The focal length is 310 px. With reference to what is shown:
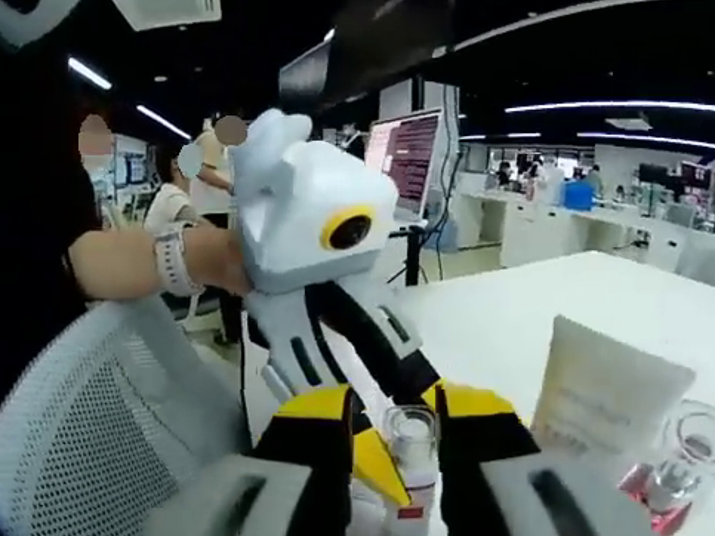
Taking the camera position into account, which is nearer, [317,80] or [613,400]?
[613,400]

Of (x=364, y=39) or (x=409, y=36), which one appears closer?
(x=409, y=36)

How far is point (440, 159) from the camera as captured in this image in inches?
22.63

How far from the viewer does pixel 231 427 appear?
26.7cm

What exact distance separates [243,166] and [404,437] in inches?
5.75

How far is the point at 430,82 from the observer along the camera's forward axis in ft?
13.811

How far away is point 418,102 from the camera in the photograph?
2.248ft

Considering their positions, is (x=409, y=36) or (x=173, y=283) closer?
(x=173, y=283)

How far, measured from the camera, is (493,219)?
11.489ft

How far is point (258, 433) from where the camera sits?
0.268m

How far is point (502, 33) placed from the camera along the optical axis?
7.979 ft

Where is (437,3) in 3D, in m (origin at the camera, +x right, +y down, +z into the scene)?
(0.118, -0.437, 0.366)

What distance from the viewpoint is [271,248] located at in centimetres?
13.5

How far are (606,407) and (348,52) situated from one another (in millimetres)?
880

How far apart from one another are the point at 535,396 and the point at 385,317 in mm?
245

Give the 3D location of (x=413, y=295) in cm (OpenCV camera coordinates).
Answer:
(10.9, 5.4, 60.1)

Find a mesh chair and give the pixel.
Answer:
(74, 425)

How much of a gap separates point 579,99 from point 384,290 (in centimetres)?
526.4
